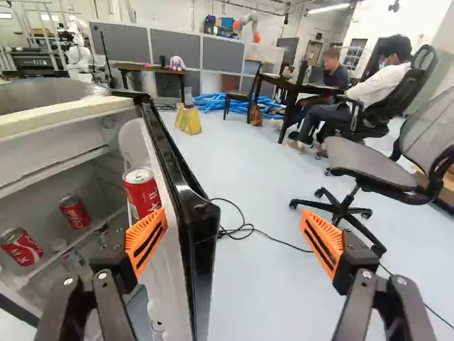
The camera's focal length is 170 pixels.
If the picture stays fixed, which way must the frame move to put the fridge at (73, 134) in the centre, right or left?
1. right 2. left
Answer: 2
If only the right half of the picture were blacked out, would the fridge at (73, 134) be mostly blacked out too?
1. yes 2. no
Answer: 2
